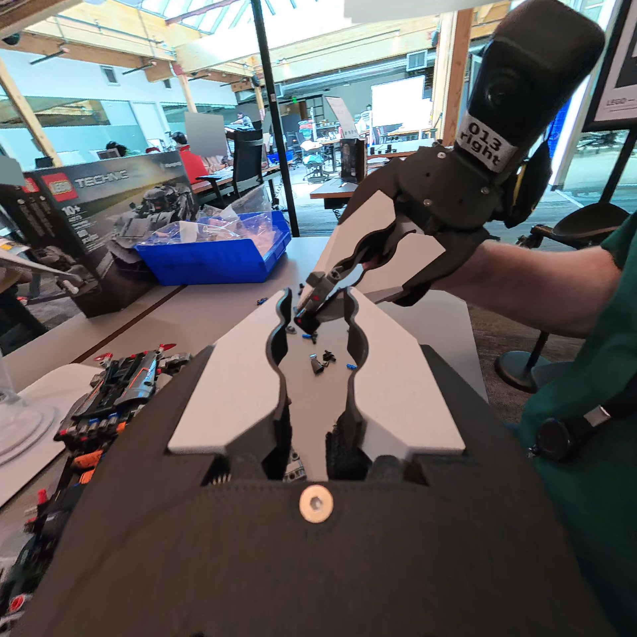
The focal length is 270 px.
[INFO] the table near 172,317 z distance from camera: 52 cm
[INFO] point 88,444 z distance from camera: 27 cm
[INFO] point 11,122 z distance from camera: 489 cm
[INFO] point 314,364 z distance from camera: 35 cm
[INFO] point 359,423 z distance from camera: 7 cm
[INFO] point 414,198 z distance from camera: 19 cm
